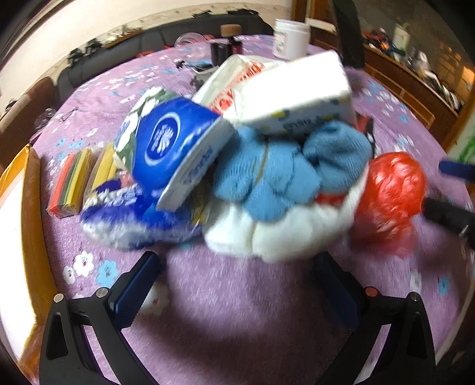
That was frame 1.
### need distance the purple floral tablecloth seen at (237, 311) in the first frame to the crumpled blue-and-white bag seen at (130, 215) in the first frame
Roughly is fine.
8 cm

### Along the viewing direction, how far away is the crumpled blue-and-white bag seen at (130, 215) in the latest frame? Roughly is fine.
8 cm

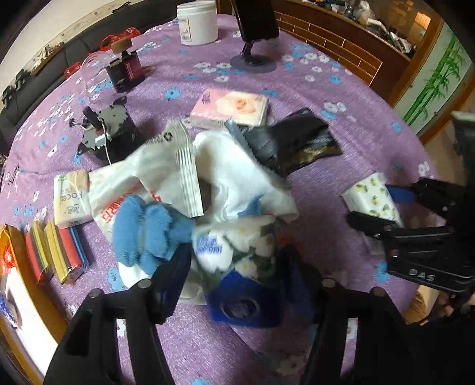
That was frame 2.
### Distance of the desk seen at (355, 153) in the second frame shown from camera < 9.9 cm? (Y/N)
N

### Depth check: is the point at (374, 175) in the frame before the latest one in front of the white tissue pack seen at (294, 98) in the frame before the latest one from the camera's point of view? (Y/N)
N

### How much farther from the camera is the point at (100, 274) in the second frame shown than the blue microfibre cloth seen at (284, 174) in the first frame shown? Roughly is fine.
5 cm

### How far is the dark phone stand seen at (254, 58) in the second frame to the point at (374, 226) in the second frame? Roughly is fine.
32 cm

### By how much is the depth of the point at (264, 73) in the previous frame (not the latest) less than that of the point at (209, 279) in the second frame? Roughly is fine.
2 cm

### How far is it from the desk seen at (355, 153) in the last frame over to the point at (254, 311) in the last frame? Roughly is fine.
21 cm

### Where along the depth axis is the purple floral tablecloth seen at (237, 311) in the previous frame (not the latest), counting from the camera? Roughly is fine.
9 cm

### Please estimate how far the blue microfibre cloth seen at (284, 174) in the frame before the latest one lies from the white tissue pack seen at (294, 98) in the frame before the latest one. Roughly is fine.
4 cm

